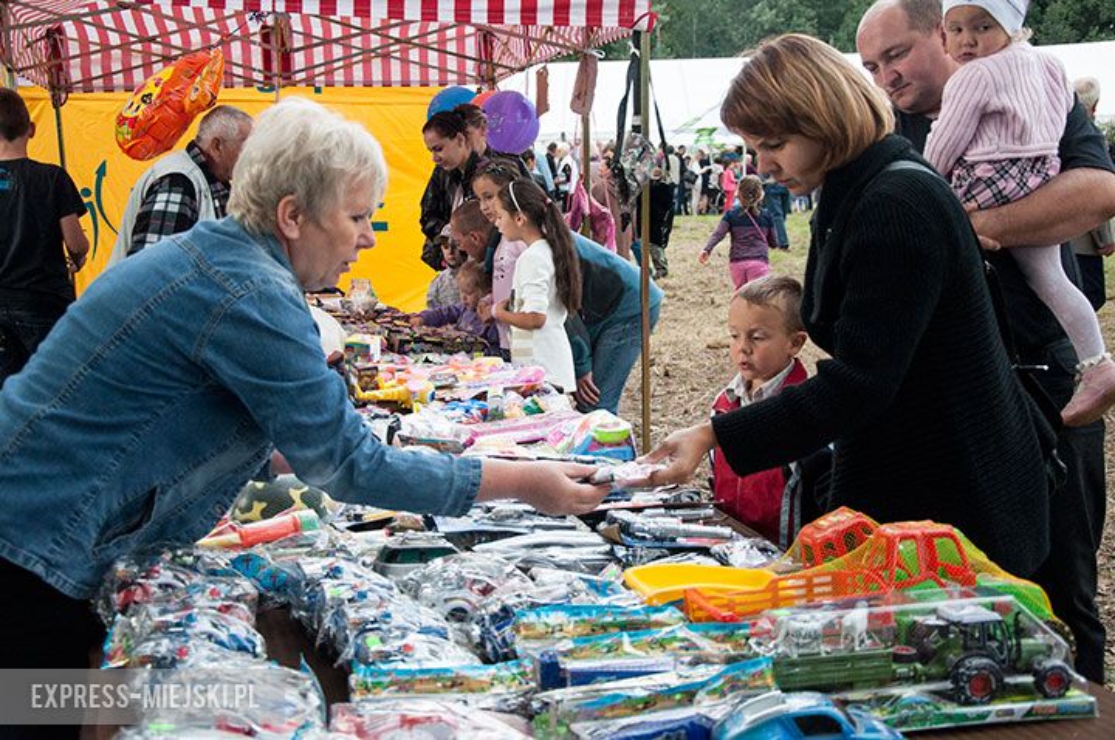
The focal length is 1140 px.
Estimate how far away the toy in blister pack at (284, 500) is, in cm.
270.7
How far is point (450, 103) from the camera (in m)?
8.578
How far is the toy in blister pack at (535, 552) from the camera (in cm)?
241.6
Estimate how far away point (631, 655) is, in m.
1.648
